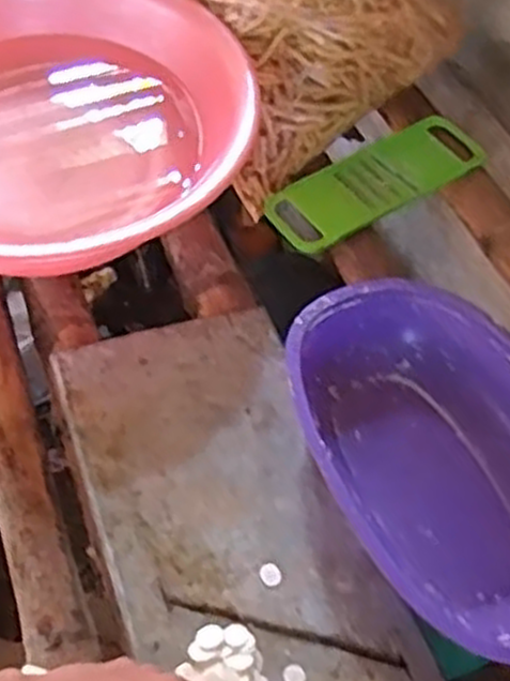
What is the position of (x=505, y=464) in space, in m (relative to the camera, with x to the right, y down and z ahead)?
(0.199, 0.097, 0.734)

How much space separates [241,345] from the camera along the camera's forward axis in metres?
0.765

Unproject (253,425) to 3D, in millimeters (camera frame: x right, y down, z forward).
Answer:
(-4, 69, 713)

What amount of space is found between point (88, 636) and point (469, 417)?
1.189 feet

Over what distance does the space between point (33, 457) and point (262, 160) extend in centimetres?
39.5

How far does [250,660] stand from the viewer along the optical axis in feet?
1.957

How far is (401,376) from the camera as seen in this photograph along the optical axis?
2.532 ft

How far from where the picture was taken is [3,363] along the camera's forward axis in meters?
0.707

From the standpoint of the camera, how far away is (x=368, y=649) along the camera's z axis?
633 mm

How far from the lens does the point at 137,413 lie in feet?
2.284

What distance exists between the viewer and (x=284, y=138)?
860mm

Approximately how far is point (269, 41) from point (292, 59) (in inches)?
1.15

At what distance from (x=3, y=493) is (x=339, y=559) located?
263 millimetres

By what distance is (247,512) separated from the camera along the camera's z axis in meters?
0.672

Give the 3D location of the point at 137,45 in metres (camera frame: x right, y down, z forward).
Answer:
(-0.127, -0.319, 0.876)

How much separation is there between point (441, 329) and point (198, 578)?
0.298 metres

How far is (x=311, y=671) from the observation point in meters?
0.616
